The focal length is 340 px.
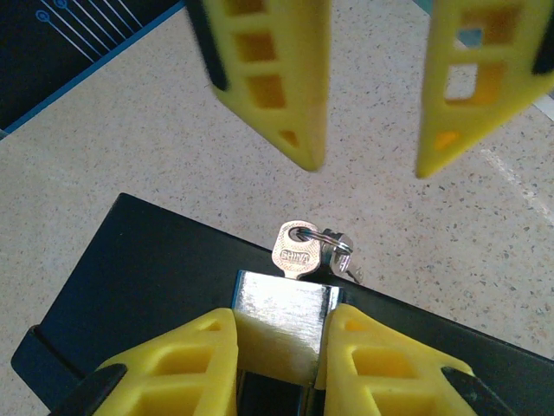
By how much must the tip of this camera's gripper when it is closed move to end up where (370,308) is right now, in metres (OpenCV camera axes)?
(0.026, -0.005, 0.005)

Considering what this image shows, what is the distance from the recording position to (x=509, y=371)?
0.263 ft

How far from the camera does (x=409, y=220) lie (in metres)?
0.276

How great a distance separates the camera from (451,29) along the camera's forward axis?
0.066m

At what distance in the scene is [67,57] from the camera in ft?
1.927

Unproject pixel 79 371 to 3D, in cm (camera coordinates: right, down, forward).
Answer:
(-7.5, 6.2, 12.6)

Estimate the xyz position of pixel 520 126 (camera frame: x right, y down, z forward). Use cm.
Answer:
(19.8, -6.6, 27.1)

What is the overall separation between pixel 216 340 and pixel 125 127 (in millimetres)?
474

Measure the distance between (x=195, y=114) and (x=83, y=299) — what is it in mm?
330

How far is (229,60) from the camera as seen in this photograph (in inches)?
3.33

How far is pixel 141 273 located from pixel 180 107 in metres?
0.358

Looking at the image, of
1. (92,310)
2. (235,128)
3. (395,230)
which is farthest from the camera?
(235,128)

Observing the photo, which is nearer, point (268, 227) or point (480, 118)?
point (480, 118)

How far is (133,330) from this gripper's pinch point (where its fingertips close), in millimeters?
65

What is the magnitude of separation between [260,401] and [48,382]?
9.3cm

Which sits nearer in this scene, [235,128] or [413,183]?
[413,183]

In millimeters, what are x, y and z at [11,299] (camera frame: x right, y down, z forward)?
(-342, 118, 430)

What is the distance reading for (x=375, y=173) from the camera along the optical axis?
30.4 centimetres

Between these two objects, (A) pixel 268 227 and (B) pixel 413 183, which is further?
(A) pixel 268 227

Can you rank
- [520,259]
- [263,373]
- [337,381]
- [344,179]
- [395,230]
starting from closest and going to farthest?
[337,381], [263,373], [520,259], [395,230], [344,179]

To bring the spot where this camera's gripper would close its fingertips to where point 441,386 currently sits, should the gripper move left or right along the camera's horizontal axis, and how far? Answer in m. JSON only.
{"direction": "right", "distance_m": 0.027}

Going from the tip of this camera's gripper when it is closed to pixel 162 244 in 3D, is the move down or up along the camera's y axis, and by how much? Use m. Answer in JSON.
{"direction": "up", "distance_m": 0.019}

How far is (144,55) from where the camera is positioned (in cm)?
53.4

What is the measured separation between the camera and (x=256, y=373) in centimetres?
8.5

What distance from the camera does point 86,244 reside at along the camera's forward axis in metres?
0.415

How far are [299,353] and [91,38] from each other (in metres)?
0.676

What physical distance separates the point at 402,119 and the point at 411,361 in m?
0.286
